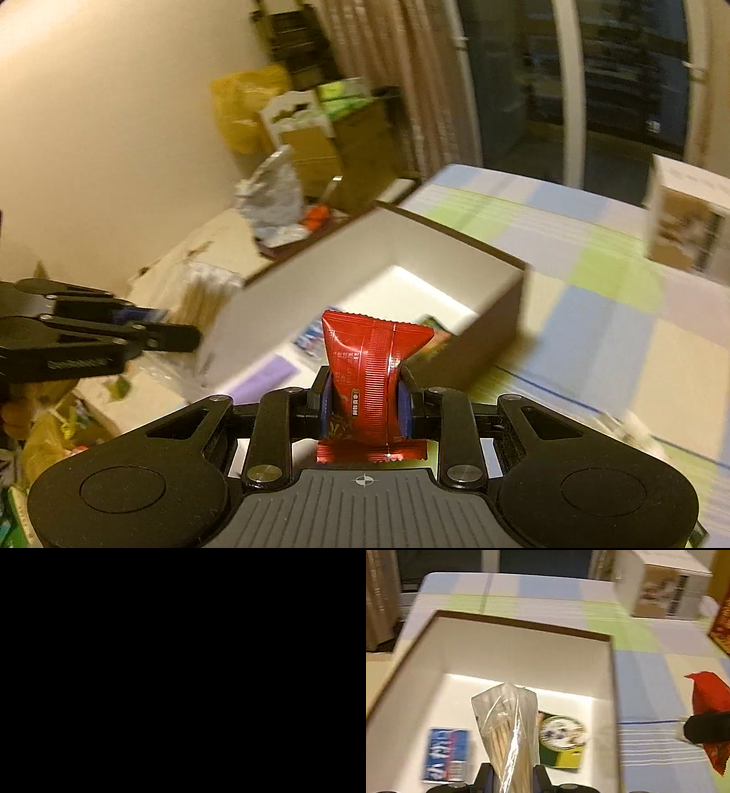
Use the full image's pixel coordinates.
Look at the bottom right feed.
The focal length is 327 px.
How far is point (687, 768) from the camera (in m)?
0.41
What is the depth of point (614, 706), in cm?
33.7
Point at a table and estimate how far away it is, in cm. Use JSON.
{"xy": [657, 672], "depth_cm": 55.7}
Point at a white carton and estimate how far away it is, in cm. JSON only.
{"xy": [664, 587], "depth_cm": 62.8}
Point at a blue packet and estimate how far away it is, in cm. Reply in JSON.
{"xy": [446, 753], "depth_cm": 37.7}
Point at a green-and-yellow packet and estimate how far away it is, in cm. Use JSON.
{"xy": [561, 737], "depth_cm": 44.1}
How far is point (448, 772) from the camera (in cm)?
36.0
